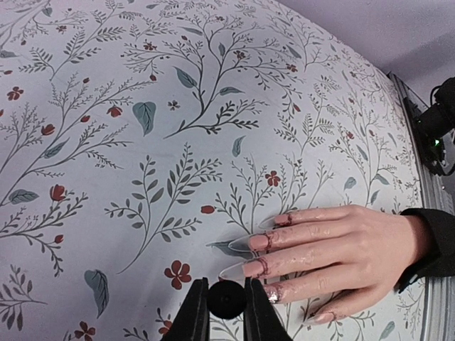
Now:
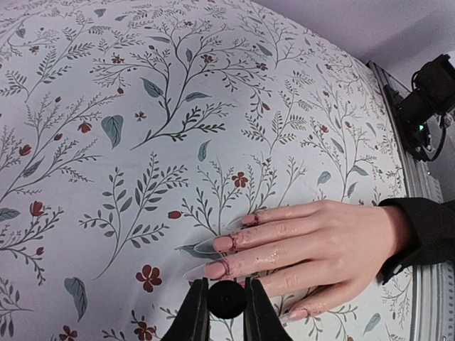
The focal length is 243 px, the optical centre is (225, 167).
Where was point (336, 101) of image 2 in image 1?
[361, 109]
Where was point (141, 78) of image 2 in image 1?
[175, 67]
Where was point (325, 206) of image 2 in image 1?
[355, 210]
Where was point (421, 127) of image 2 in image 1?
[436, 142]
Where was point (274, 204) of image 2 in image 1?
[304, 206]
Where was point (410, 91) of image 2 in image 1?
[428, 105]
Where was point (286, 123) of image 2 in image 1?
[316, 126]
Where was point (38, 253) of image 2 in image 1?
[56, 241]
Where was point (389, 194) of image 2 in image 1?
[407, 204]
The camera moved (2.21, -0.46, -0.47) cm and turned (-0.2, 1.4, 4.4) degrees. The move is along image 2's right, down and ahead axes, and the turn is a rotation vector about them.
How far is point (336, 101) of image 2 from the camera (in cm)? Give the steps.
Match in image 1: (361, 109)
Lens distortion: too large to triangulate
Depth by eye ≈ 32.1 cm
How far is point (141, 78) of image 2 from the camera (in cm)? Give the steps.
Match in image 1: (175, 67)
Lens distortion: too large to triangulate
Depth by eye ≈ 22.3 cm
